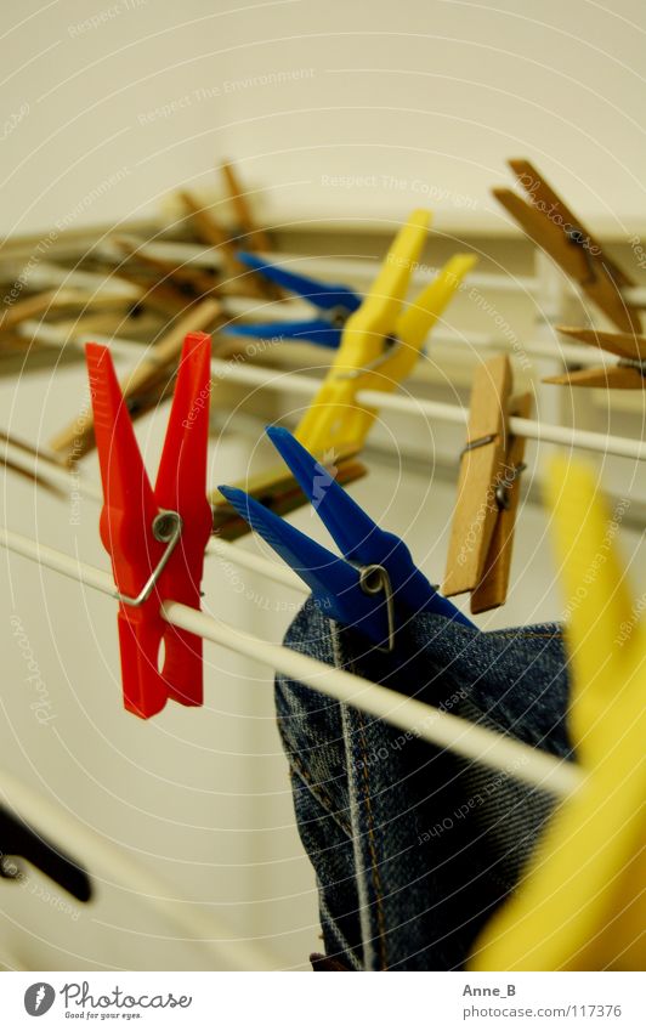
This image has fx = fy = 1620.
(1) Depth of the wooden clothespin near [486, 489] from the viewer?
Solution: 39 cm.
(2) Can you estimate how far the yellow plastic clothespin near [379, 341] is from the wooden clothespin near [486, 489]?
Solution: It comes to 9 cm.
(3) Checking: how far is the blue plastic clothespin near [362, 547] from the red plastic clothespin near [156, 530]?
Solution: About 5 cm, straight-line.
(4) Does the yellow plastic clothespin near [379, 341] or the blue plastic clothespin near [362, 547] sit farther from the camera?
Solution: The yellow plastic clothespin, it's more distant.
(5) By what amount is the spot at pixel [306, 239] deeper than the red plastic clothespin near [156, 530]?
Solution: 27 cm.
